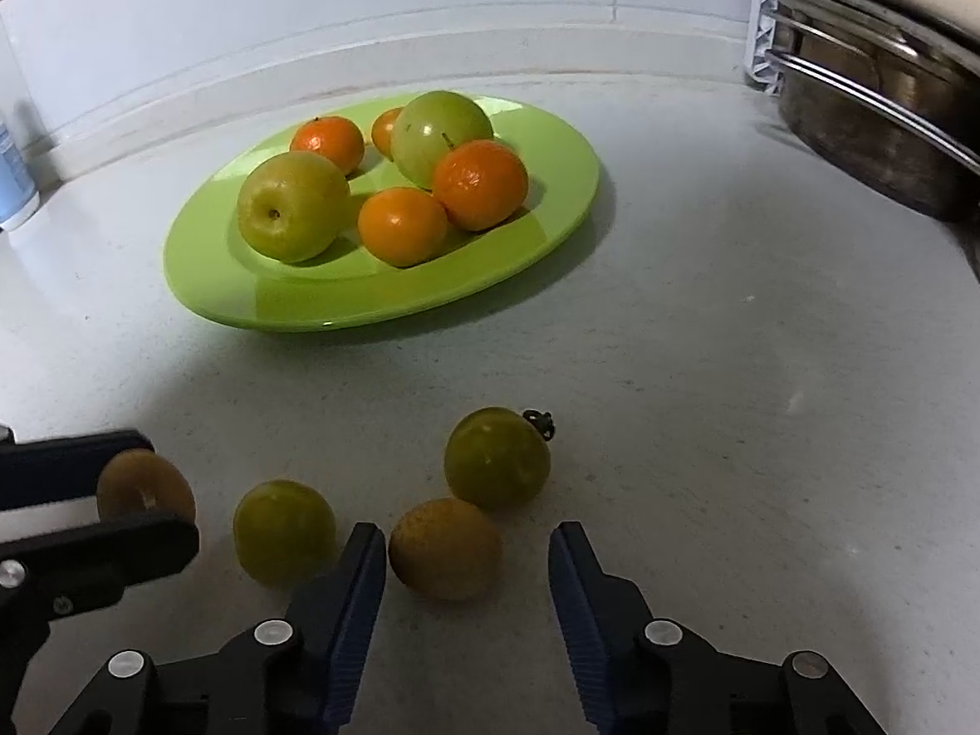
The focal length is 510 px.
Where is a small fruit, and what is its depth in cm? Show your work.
Pixel: (443, 544)
Opposite edges: (445, 498), (445, 600)
Apparent span = 600 - 498 = 102 px
Real span: about 2.4 cm
Depth = focal length * real span / apparent span = 510 * 2.4 / 102 = 12.0 cm
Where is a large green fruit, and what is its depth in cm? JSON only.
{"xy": [433, 124], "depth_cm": 20.8}
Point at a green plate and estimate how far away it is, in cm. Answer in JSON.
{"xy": [217, 274], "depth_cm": 20.4}
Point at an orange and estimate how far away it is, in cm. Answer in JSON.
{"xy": [401, 222], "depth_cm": 18.5}
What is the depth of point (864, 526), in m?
0.123
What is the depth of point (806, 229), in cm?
21.5
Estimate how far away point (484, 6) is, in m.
0.334
